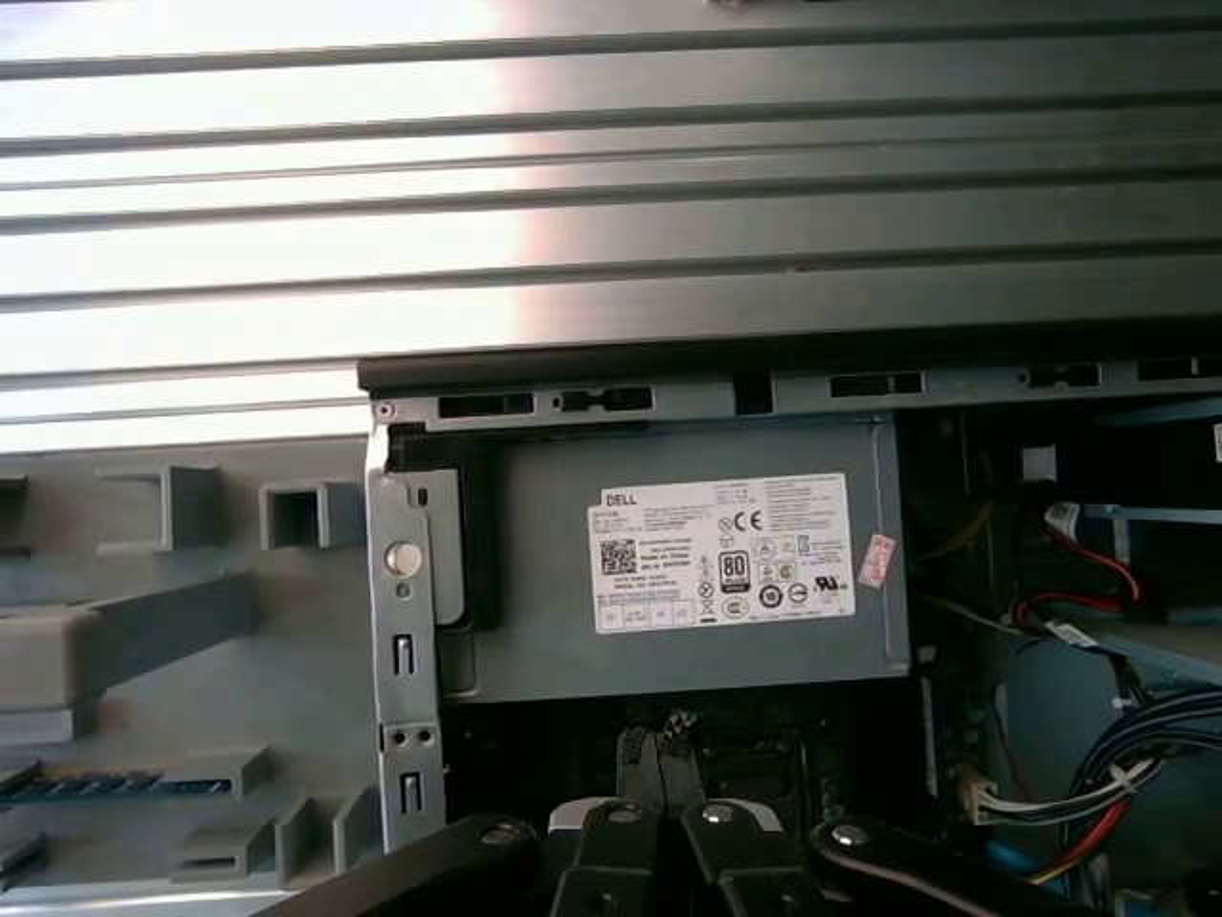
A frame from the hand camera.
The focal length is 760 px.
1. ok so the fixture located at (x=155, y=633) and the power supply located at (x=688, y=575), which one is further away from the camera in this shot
That's the fixture.
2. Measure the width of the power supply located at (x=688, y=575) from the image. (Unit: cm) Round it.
I'd estimate 8 centimetres.
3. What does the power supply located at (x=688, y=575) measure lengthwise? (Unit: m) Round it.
Maybe 0.15 metres.
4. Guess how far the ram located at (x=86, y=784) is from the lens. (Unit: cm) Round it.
Around 36 centimetres.
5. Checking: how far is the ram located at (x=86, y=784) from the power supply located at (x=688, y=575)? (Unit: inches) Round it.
approx 13 inches
